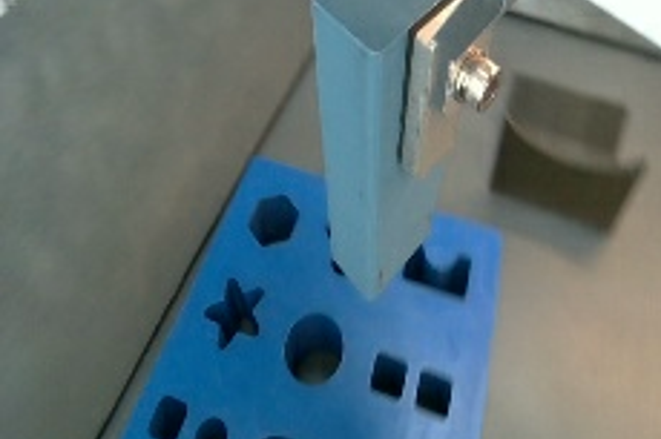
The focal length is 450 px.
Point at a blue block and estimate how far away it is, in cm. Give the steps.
Location: (288, 420)
Opposite edges: (171, 338), (479, 432)
Span in the image = sqrt((479 - 171)**2 + (432 - 338)**2) = 322 px
Real span ~ 22.5 cm
Distance from the camera = focal length * real span / span in the image = 450 * 22.5 / 322 = 31.4 cm
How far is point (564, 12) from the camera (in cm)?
57.1
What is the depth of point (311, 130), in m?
0.50
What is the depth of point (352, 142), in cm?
13.9
